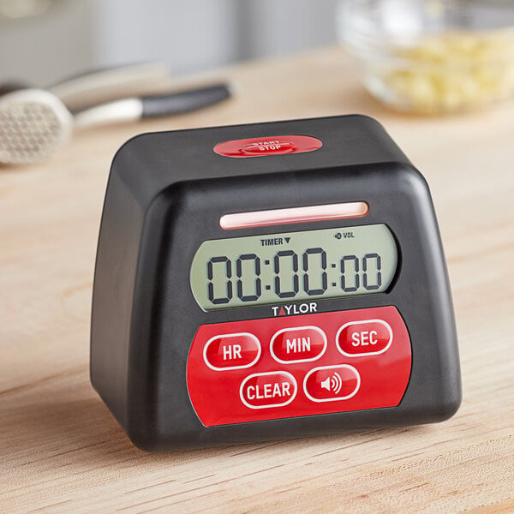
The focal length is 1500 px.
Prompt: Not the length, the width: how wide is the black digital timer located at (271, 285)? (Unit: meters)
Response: 0.100 meters

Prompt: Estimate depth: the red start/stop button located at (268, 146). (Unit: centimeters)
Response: 43.4 centimeters

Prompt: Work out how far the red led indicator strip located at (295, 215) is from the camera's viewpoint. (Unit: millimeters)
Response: 420 millimeters

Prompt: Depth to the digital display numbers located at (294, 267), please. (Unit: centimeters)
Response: 42.5 centimeters

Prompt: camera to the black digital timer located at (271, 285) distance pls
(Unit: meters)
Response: 0.426 meters

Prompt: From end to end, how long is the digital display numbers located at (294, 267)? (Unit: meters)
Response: 0.059 meters

